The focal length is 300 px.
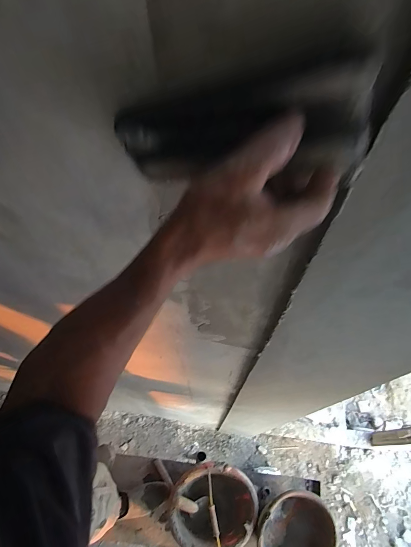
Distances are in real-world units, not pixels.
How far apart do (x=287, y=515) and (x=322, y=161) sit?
123.2cm

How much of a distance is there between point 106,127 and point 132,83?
0.149ft

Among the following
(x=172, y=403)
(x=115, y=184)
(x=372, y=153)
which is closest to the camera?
(x=372, y=153)

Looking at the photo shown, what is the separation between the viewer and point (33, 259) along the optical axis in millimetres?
553

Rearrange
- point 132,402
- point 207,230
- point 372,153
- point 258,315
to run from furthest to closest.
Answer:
point 132,402, point 258,315, point 372,153, point 207,230

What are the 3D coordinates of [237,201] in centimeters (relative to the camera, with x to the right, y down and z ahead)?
(2.3, -4.4, 22.8)

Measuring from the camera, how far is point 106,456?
1.083 metres

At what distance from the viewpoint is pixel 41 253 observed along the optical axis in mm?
532

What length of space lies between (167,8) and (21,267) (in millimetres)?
493

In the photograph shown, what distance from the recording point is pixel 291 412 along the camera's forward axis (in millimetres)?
1251

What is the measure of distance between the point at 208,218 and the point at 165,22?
0.129 metres

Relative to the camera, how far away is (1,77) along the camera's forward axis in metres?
0.307

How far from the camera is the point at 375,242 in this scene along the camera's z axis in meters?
0.342

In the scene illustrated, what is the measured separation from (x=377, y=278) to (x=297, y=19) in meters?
0.284

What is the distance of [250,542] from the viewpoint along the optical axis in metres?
0.938

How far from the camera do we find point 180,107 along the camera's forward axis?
0.896 ft

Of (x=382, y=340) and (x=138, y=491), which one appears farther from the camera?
(x=138, y=491)

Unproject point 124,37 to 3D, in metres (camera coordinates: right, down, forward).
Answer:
(-0.056, -0.158, 0.263)

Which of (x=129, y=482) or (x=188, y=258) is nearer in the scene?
(x=188, y=258)

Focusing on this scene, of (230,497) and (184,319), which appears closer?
(184,319)

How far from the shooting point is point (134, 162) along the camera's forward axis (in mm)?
305

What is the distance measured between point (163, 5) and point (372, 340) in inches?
20.99

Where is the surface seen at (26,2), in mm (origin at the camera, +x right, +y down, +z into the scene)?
(-122, -177, 264)
